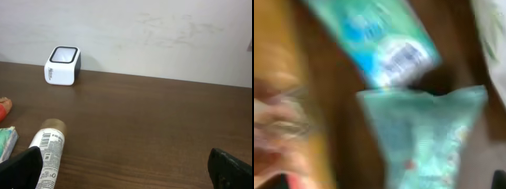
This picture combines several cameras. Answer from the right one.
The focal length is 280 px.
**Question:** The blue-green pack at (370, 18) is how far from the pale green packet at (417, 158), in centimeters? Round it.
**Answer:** 9 cm

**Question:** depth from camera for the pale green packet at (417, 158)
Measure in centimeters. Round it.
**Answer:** 18 cm

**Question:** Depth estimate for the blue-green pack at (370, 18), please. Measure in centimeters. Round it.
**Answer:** 17 cm

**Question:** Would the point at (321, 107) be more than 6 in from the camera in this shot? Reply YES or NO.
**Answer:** YES

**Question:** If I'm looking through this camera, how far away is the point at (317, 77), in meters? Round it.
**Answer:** 0.20 m

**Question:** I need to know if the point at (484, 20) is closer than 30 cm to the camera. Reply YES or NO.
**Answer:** YES

